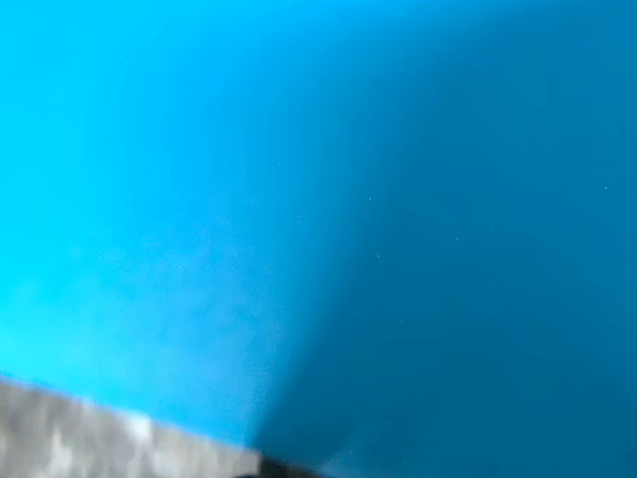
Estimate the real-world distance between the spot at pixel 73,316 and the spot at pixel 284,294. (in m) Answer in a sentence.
A straight line from the spot at pixel 73,316 to the spot at pixel 284,294 would be 0.030 metres long.
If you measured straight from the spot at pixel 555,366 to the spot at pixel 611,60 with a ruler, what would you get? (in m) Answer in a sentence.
The straight-line distance between the spot at pixel 555,366 and the spot at pixel 611,60 is 0.041 metres.
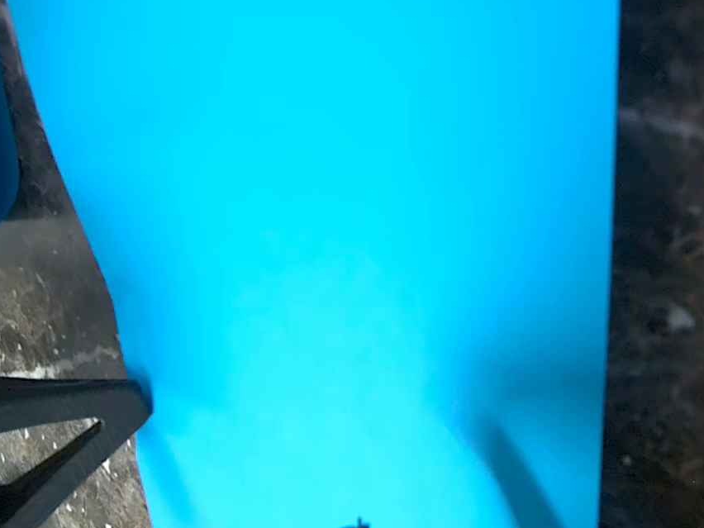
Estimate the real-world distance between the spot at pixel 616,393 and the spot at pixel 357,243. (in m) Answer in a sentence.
A straight line from the spot at pixel 616,393 to the spot at pixel 357,243 would be 0.060 metres long.
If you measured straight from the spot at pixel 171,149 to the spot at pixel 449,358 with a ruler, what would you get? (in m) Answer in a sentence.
The straight-line distance between the spot at pixel 171,149 and the spot at pixel 449,358 is 0.097 metres.
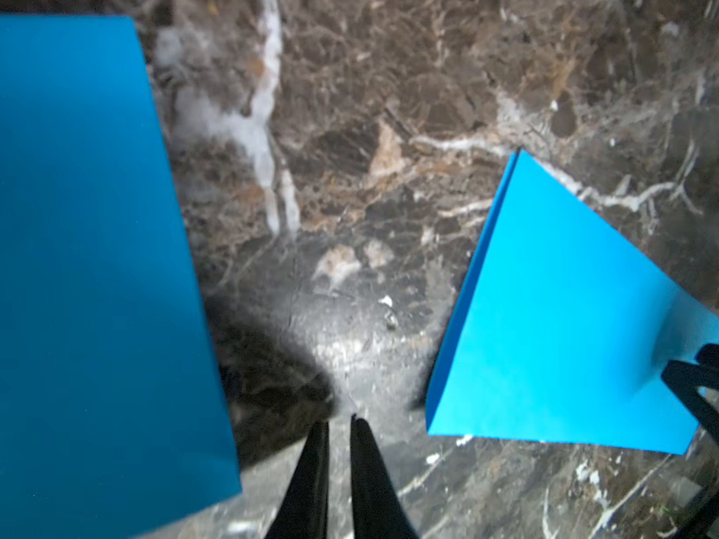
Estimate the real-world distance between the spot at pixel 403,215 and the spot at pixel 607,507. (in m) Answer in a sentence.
A straight line from the spot at pixel 403,215 to the spot at pixel 607,507 would be 0.280 metres long.
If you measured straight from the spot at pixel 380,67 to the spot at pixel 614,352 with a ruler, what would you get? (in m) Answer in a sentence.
The straight-line distance between the spot at pixel 380,67 and the spot at pixel 614,352 is 0.196 metres.
